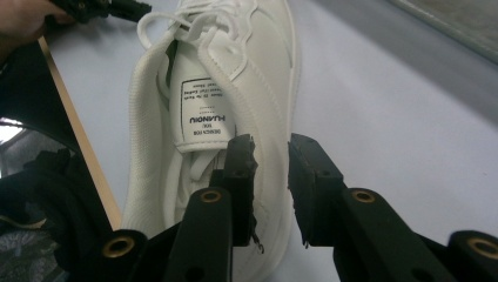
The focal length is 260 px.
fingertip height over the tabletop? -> The drop is 9.1 centimeters.
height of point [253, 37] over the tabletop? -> It's 6.4 centimeters up.
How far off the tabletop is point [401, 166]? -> It's 0.0 centimeters up.
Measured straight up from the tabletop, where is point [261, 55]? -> Its height is 5.7 centimeters.
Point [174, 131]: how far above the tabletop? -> Its height is 6.1 centimeters.
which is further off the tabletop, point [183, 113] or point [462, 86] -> It's point [183, 113].
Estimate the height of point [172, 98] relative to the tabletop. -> Its height is 6.6 centimeters.
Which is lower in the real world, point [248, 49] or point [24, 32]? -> Point [24, 32] is lower.
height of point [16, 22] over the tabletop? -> It's 4.6 centimeters up.
